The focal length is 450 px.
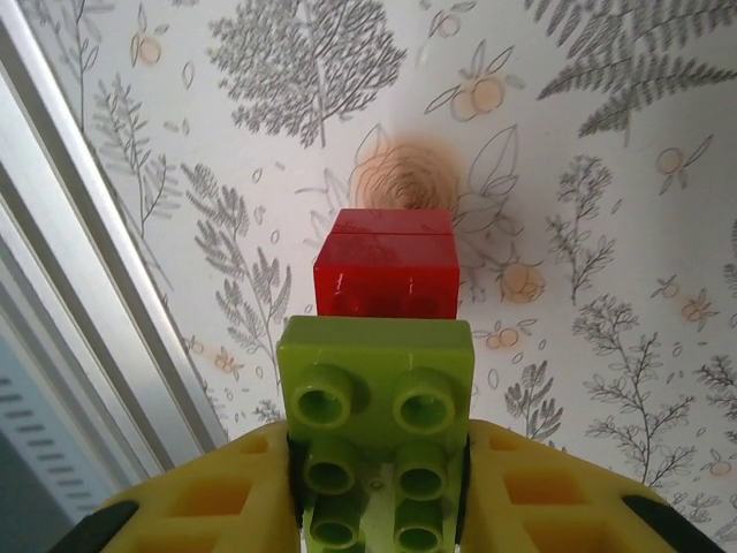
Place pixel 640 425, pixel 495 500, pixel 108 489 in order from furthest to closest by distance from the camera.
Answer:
1. pixel 108 489
2. pixel 640 425
3. pixel 495 500

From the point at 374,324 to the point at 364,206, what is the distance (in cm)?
9.6

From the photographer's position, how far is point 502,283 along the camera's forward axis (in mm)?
179

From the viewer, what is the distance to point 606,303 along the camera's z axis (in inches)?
7.05

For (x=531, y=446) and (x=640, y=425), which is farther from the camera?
(x=640, y=425)

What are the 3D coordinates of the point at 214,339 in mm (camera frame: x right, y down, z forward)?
(-72, 29, 205)

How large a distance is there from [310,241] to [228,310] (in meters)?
0.052

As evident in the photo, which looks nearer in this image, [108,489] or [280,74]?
[280,74]

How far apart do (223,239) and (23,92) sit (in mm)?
87

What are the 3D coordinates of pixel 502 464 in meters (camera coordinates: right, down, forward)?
(0.021, 0.030, 0.072)

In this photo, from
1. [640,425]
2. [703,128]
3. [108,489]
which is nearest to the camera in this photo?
[703,128]

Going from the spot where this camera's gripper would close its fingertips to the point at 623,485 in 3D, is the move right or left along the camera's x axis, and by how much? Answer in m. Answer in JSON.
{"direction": "right", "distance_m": 0.036}

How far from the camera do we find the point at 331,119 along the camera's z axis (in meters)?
0.156

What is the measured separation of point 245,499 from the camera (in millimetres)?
66

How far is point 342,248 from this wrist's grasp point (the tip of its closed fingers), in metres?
0.044

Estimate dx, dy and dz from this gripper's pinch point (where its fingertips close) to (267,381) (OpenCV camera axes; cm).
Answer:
(-5.1, 1.5, 12.1)

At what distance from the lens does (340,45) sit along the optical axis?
0.145 meters

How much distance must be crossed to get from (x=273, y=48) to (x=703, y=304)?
18.7 centimetres

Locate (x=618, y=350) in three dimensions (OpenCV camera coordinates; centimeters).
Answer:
(10.5, 3.2, 18.9)

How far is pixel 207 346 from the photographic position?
0.681ft

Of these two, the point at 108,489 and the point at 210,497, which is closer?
the point at 210,497

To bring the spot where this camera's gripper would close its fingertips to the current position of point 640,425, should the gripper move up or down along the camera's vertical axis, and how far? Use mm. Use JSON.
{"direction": "down", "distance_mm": 34}

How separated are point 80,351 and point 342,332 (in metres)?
0.196

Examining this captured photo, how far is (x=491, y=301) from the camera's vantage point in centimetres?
18.3

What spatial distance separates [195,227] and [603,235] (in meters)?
0.158

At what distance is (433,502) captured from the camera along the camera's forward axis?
83 mm

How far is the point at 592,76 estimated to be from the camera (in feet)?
0.468
